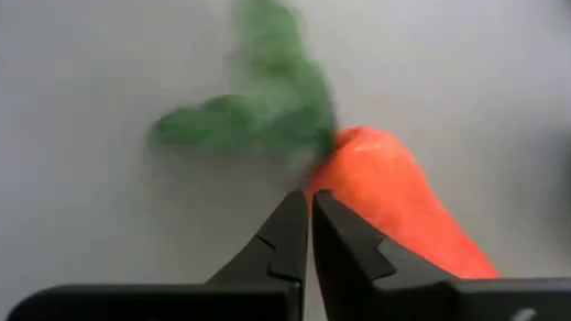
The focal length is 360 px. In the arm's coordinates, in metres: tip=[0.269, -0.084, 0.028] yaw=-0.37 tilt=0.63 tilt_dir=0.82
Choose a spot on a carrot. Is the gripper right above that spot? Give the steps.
Carrot: at (399, 212)
Going straight down, the gripper lands at: (277, 214)
Error right in the image ≈ 0.046 m
Error up in the image ≈ 0.001 m
Image right, in the arm's axes = (cos(yaw), sin(yaw)) = (cos(-0.37), sin(-0.37)) = (0.932, -0.362)
Image up, in the arm's axes = (-sin(yaw), cos(yaw)) = (0.362, 0.932)
Move = error right × image right + error up × image up = 0.046 × (0.932, -0.362) + 0.001 × (0.362, 0.932) = (0.043, -0.016) m
Target = tip + move = (0.269, -0.084) + (0.043, -0.016) = (0.312, -0.100) m
Length of the move = √(0.043² + (-0.016)²) = 0.046 m
Lined up (within 0.02 m)? 0.046 ≥ 0.02, so no
